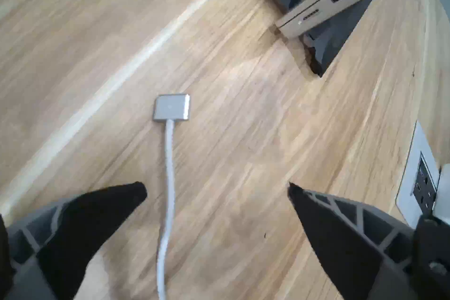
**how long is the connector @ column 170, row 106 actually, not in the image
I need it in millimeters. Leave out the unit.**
18

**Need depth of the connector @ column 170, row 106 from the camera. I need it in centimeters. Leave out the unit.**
11

